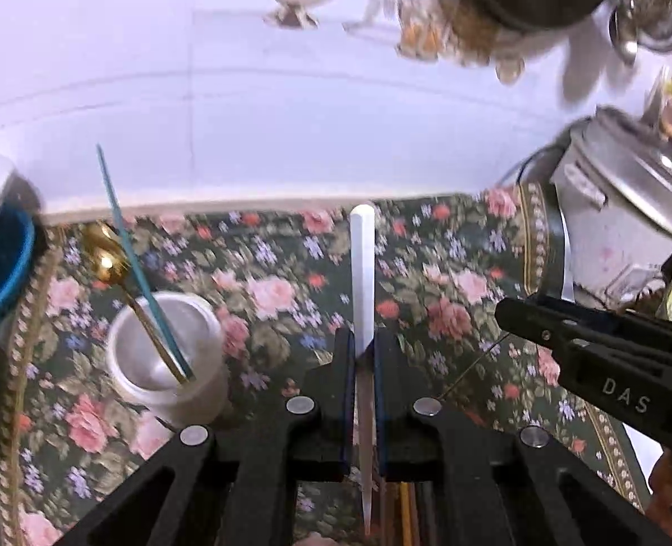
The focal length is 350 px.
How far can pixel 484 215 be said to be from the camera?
1.465 ft

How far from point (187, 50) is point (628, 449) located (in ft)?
2.34

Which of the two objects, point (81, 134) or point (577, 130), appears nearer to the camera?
point (81, 134)

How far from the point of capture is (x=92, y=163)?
325 mm

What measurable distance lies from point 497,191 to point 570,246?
0.14 metres

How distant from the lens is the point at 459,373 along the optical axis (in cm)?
34.4

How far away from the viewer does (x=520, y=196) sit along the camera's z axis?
0.43 meters

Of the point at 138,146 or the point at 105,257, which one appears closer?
the point at 105,257

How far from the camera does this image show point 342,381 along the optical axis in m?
0.09

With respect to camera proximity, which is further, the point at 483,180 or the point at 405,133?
the point at 483,180

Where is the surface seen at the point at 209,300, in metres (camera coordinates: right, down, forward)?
(-0.138, 0.030, 0.357)

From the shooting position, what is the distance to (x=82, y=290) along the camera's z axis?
32.6 cm

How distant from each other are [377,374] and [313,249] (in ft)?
1.12

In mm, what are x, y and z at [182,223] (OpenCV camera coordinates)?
(-196, -59, 405)

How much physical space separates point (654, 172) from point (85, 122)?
2.234 feet

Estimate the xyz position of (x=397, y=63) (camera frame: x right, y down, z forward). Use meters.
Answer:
(0.065, -0.233, 0.329)

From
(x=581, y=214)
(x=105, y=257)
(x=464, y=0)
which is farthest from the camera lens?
(x=581, y=214)

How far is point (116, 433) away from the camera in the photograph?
0.803 ft

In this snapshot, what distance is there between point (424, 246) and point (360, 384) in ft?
1.23

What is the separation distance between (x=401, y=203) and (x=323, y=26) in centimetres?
25.9

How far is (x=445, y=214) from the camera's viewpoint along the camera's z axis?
0.45 metres

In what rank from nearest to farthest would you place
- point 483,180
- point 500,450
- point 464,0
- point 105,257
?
point 500,450, point 105,257, point 464,0, point 483,180

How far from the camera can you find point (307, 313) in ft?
1.22
